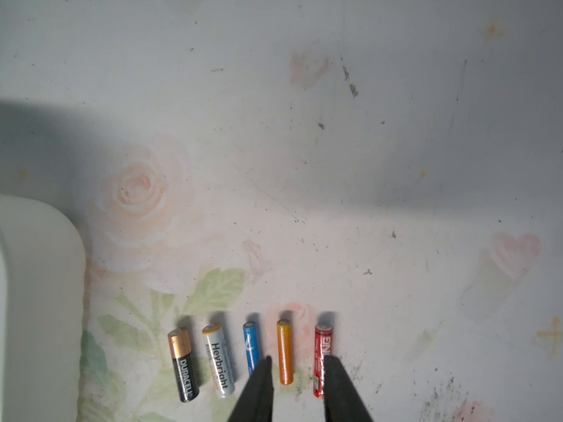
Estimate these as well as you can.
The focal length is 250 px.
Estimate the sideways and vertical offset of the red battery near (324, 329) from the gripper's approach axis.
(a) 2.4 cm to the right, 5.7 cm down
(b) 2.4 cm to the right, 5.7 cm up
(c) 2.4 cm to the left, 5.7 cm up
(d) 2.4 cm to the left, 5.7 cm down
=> a
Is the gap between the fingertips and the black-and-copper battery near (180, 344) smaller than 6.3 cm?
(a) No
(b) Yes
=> a
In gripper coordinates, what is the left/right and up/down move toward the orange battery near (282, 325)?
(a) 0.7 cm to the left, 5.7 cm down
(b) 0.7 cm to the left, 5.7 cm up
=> a
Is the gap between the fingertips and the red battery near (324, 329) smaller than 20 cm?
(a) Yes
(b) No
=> a
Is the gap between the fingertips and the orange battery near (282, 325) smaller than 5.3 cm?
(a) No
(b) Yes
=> a
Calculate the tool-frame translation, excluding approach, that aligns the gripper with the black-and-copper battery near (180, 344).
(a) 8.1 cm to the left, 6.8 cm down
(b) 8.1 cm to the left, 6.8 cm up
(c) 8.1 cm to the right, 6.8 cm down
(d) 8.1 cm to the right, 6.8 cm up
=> a
